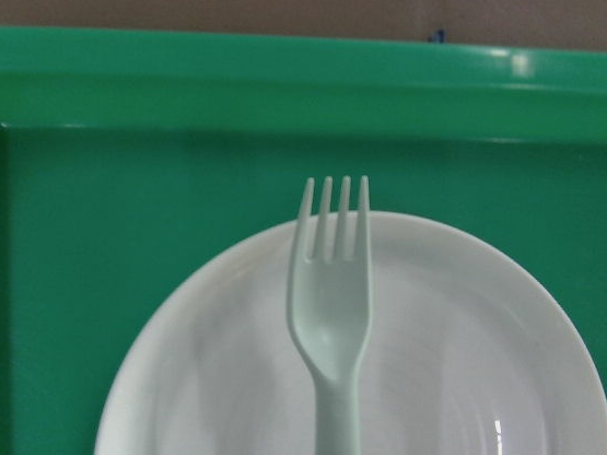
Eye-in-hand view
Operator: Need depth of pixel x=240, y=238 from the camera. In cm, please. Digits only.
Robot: 19
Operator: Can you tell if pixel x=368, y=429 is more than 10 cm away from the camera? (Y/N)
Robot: Y.
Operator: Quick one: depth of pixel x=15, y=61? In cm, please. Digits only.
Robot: 15
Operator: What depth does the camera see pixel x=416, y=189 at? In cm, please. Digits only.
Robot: 20
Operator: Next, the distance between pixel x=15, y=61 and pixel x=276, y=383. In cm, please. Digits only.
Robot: 14
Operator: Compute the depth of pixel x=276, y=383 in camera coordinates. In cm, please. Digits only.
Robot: 19
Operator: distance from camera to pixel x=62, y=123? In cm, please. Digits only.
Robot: 18
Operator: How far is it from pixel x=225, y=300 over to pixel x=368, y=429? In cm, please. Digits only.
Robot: 7
